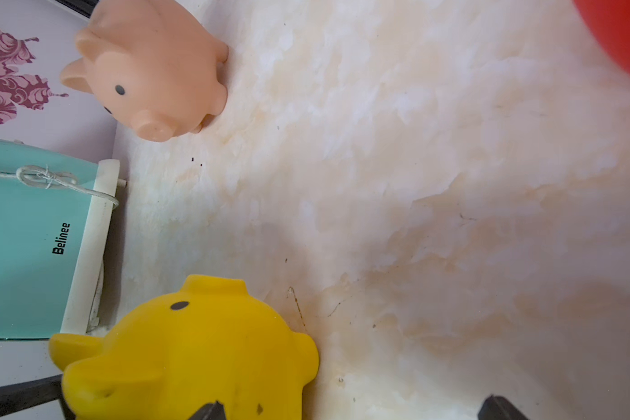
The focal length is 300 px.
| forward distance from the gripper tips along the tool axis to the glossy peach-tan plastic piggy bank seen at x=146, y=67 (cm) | 21.7 |
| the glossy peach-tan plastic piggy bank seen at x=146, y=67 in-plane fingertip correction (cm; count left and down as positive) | [17.1, -9.8] |
